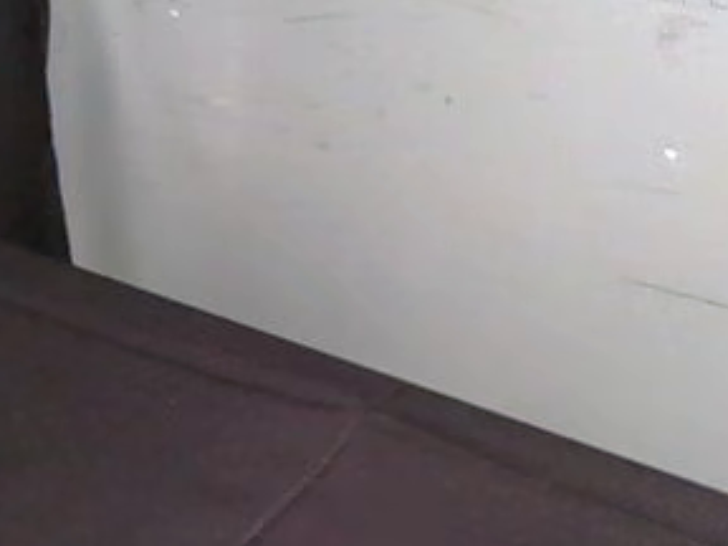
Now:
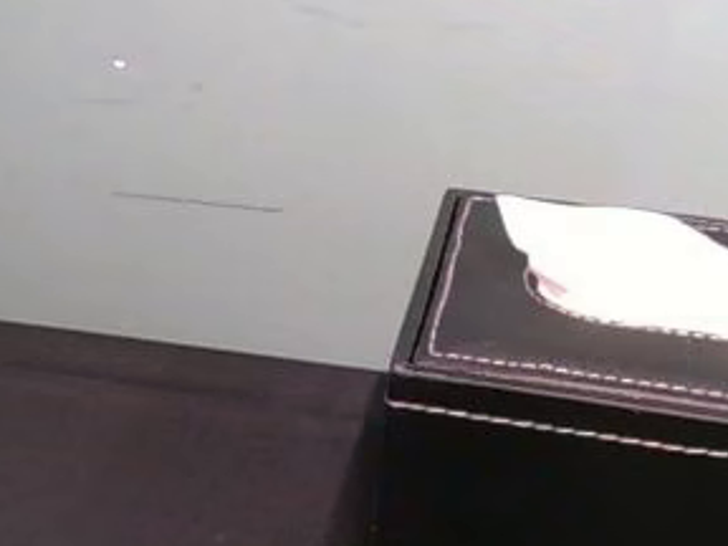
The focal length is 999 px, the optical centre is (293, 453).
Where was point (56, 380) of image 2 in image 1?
[613, 517]
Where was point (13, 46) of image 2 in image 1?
[561, 122]
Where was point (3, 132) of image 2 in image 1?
[526, 201]
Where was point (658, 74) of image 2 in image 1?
out of view
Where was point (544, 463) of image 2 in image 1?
out of view
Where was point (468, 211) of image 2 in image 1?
out of view
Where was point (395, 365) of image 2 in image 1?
out of view
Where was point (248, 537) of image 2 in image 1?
out of view
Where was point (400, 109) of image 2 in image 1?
out of view
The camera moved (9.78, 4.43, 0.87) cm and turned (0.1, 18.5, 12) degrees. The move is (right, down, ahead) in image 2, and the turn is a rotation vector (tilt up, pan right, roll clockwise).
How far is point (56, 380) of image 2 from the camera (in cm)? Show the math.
Match in image 1: (613, 517)
Lens distortion: small
Without the rotation = (613, 517) rotated by (-0.1, -18.5, -12) degrees = (288, 484)
Disparity in x = 288 - 56 = 232 px
Pixels from centre = 288 - 293 = -5 px
Depth = (focal length * move right - pixels from centre * move ahead) / disparity = (999 * 9.78 - (-5) * 0.87) / 232 = (9770.22 - (-4.35)) / 232 = 9774.57 / 232 = 42.1 cm
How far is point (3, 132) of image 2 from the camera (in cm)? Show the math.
Match in image 1: (526, 201)
Lens distortion: small
Without the rotation = (526, 201) rotated by (-0.1, -18.5, -12) degrees = (145, 198)
Disparity in x = 145 - 3 = 142 px
Pixels from centre = 145 - 293 = -148 px
Depth = (focal length * move right - pixels from centre * move ahead) / disparity = (999 * 9.78 - (-148) * 0.87) / 142 = (9770.22 - (-128.76)) / 142 = 9898.98 / 142 = 69.7 cm
